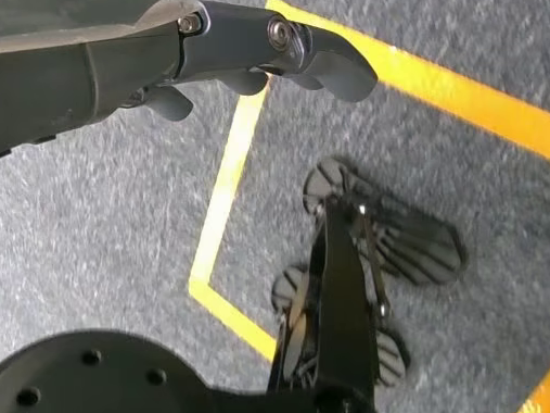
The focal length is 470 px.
The camera is separated from pixel (x=444, y=167) by 58.5 centimetres.
The difference in camera distance, pixel (x=25, y=172) minus pixel (x=538, y=0), is 60.8 centimetres.
The distance from the camera to pixel (x=53, y=226) is 109.4 centimetres.
